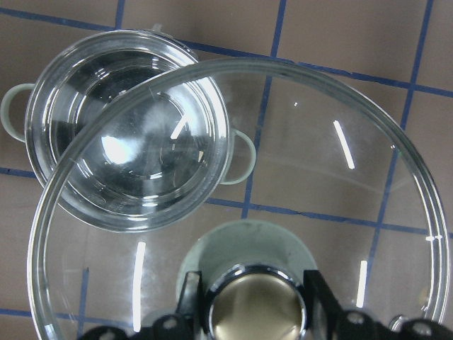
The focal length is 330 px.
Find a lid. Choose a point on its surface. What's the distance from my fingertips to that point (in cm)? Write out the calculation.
Where the fingertips would meet: at (252, 288), depth ~ 16.0 cm
Lid: at (340, 178), depth ~ 54.8 cm
Forward = object depth - fingertip depth = 54.8 - 16.0 = 38.8 cm
Right of the fingertips ~ 17.6 cm
Down from the fingertips ~ -4.3 cm
Straight-line distance = sqrt(forward**2 + right**2 + down**2) = sqrt(38.8**2 + 17.6**2 + (-4.3)**2) = 42.8 cm
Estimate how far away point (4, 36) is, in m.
0.486
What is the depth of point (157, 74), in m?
0.449
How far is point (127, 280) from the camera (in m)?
0.548
